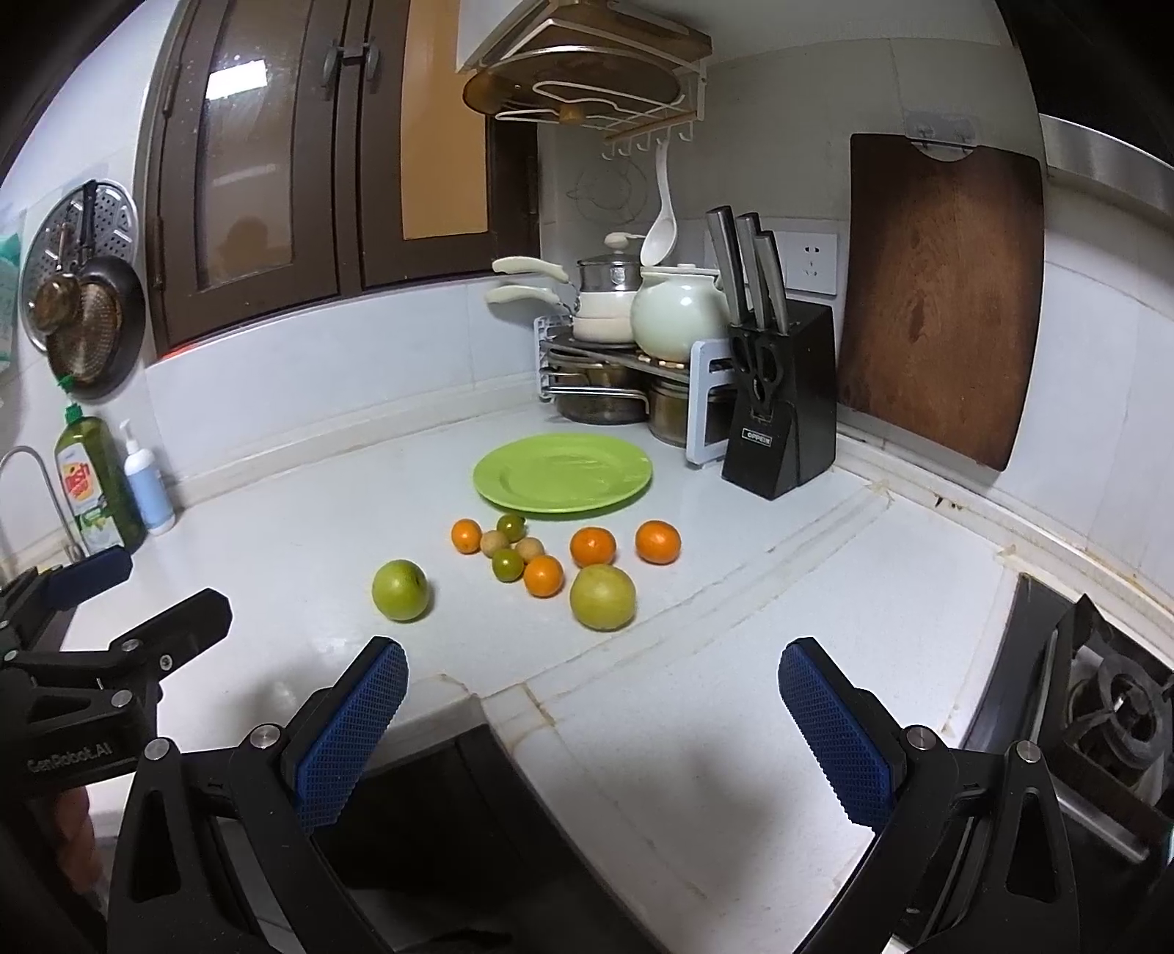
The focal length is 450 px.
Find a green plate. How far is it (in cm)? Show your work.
Location: (563, 476)
Edges: (472, 474), (652, 474)
Size in the image = 652 − 472 = 180 px
Actual size ≈ 22.2 cm
Distance = focal length × actual size / size in the image = 450 × 22.2 / 180 = 55.5 cm
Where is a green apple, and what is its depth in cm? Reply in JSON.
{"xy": [400, 589], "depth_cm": 33.1}
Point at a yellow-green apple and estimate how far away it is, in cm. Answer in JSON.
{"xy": [602, 596], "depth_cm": 32.6}
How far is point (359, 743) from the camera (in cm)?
7.9
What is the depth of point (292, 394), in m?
0.61
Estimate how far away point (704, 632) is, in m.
0.34
